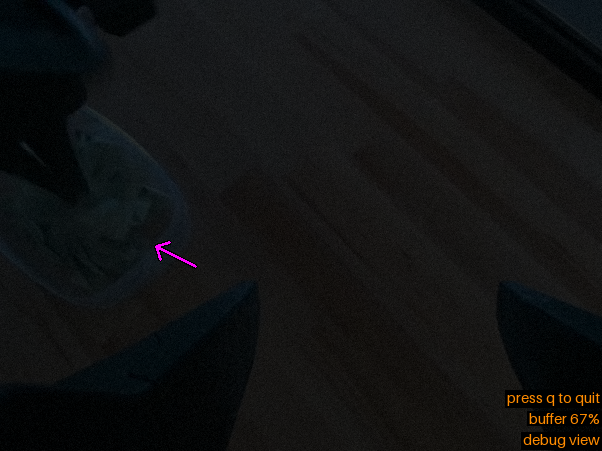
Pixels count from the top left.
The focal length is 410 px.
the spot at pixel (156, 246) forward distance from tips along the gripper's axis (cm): 16.1
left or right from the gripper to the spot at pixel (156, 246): left
